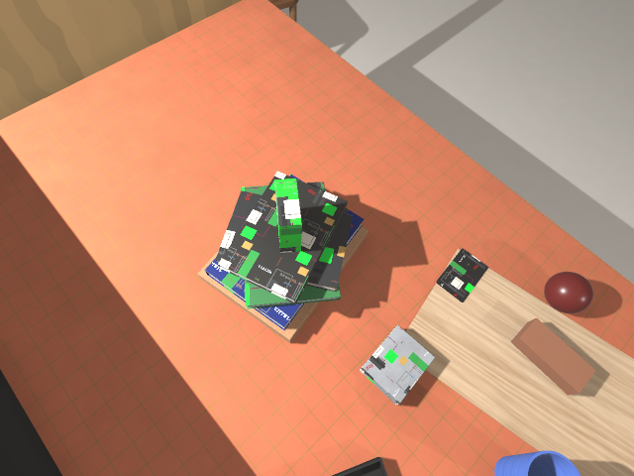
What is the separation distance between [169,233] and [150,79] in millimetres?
371

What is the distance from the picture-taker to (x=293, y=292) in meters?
0.550

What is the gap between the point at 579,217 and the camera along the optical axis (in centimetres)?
160.3

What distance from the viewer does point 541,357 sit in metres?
0.593

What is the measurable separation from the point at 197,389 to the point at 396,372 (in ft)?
0.946

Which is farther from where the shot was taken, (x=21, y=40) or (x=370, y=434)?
(x=21, y=40)

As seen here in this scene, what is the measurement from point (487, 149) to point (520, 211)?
111.2cm

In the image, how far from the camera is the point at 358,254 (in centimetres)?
68.3

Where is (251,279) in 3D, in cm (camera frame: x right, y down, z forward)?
(-9.2, 5.7, 55.5)

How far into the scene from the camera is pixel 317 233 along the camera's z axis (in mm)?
592

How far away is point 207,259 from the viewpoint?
663 millimetres

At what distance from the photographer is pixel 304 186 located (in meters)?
0.627

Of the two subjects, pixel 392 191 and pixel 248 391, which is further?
pixel 392 191

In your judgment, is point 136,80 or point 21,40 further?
point 136,80

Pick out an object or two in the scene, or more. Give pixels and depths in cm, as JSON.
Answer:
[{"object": "box", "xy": [397, 365], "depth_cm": 57.8}, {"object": "block", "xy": [553, 357], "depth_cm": 59.4}, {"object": "book", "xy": [264, 248], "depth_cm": 57.7}, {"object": "card", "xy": [462, 275], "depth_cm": 67.4}]

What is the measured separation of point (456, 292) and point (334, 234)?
0.757 feet

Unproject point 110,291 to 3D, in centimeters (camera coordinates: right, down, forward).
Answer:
(-32.8, 8.4, 63.1)

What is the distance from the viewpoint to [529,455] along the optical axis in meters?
0.480
